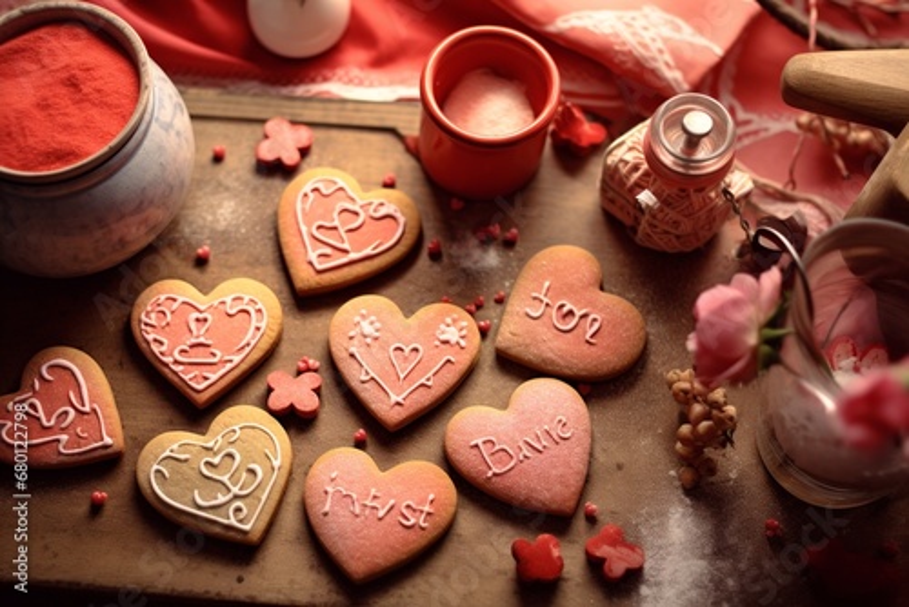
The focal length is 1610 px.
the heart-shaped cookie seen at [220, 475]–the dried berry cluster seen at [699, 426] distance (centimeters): 21.8
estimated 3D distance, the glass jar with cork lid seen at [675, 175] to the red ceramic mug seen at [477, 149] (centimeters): 9.4
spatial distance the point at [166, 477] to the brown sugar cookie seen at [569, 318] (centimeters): 20.2
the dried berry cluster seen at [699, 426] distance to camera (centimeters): 73.1
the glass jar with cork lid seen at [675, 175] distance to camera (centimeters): 73.2
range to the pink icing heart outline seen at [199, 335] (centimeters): 75.6
